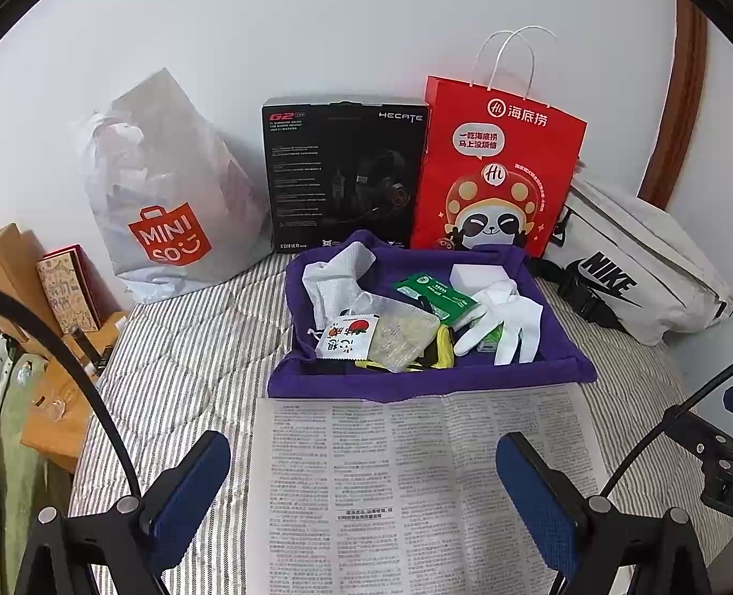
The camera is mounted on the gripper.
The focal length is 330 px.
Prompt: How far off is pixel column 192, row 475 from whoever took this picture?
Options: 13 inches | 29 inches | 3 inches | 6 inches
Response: 3 inches

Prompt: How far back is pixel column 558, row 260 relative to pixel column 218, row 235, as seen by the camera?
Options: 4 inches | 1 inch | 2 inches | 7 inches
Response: 4 inches

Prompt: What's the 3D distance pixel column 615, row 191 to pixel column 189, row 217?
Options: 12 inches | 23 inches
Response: 23 inches

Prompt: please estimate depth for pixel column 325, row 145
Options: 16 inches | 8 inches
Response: 16 inches

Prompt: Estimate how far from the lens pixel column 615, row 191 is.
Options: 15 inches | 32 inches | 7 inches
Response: 15 inches

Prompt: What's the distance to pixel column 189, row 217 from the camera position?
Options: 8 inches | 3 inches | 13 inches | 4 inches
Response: 13 inches

